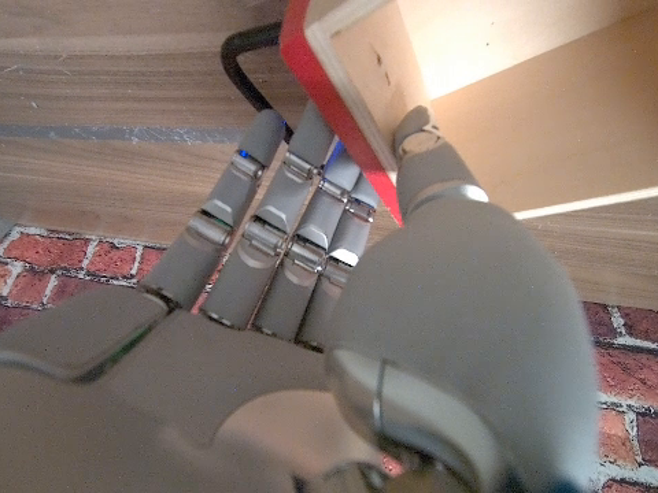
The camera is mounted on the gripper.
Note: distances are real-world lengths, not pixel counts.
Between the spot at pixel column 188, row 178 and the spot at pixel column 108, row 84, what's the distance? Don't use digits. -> Eleven centimetres.
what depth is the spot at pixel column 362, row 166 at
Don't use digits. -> Twelve centimetres.
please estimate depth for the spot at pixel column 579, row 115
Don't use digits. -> Fifteen centimetres.
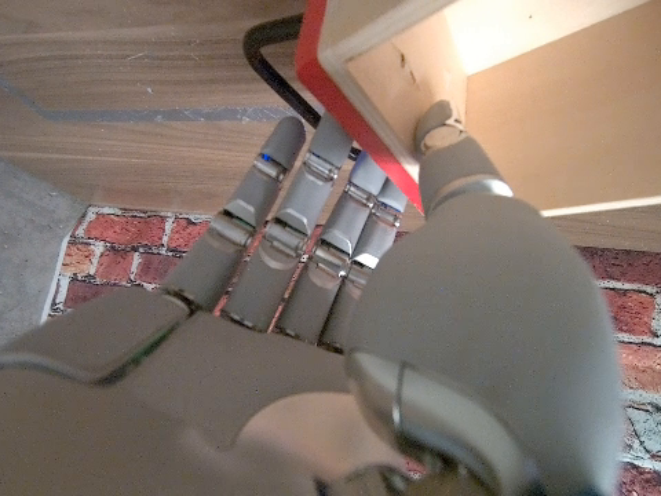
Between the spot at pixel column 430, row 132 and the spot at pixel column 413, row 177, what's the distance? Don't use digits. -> Two centimetres.
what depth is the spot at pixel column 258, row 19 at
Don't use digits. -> Twenty-three centimetres.
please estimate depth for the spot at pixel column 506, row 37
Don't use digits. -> Sixteen centimetres.
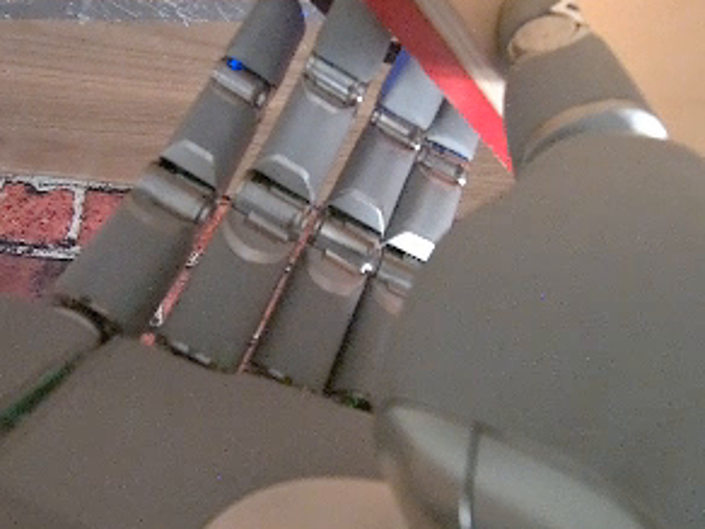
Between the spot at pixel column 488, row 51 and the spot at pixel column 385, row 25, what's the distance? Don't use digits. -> Two centimetres.
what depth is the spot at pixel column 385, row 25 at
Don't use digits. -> Ten centimetres.
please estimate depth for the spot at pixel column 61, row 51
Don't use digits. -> Thirty-three centimetres.
